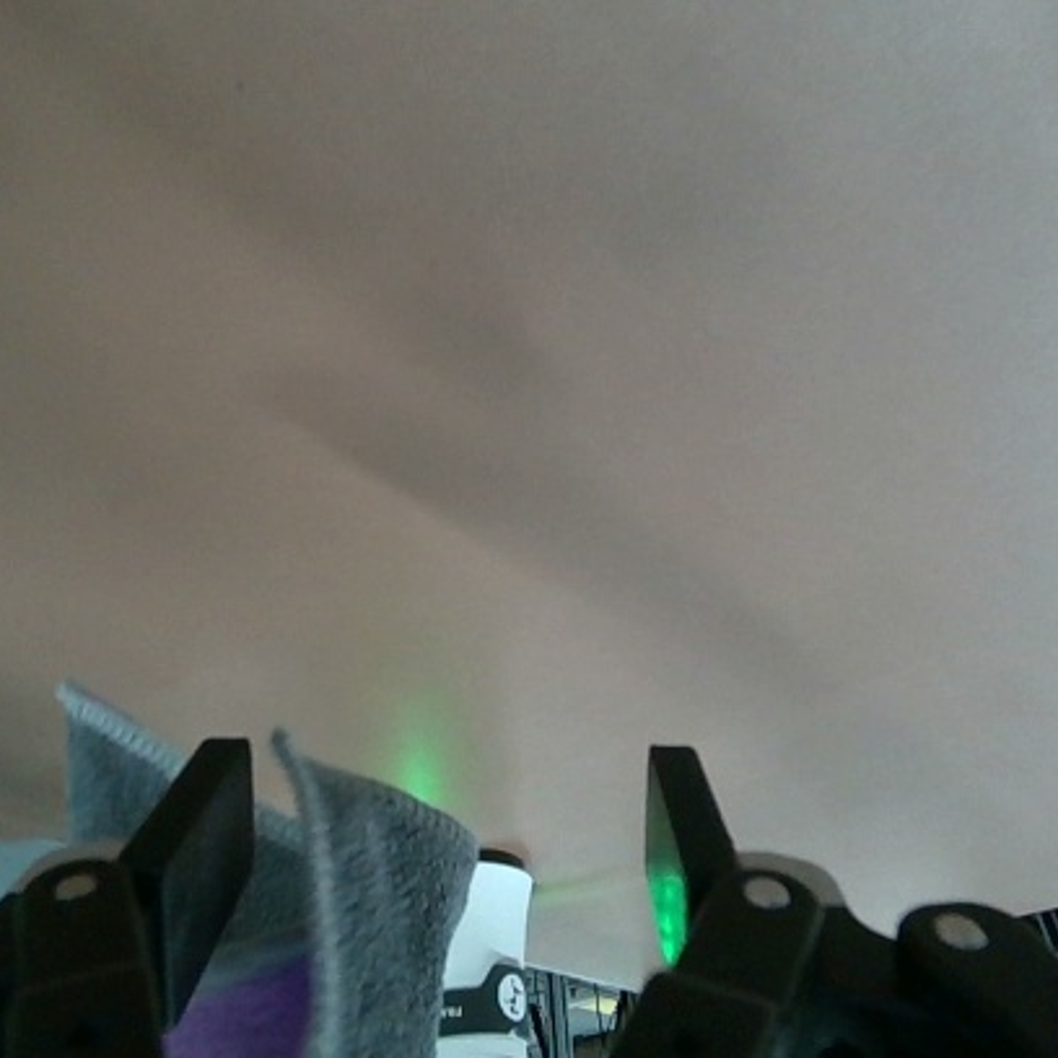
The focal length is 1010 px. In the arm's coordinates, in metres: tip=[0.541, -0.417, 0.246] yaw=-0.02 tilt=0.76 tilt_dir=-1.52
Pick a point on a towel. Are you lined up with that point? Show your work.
Towel: at (374, 877)
Spot straight below the gripper: (416, 68)
Offset right in the image ≈ -0.015 m
Offset up in the image ≈ -0.020 m
Image right, in the arm's axes = (cos(yaw), sin(yaw)) = (cos(-0.02), sin(-0.02)) = (1.000, -0.020)
Image up, in the arm's axes = (-sin(yaw), cos(yaw)) = (0.020, 1.000)
Move = offset right * image right + offset up * image up = -0.015 * (1.000, -0.020) + (-0.020) * (0.020, 1.000) = (-0.015, -0.020) m
Goal = tip + move = (0.541, -0.417) + (-0.015, -0.020) = (0.526, -0.437) m
Length of the move = sqrt((-0.015)^2 + (-0.020)^2) = 0.025 m
Lined up (within 0.02 m)? 0.025 >= 0.02, so no
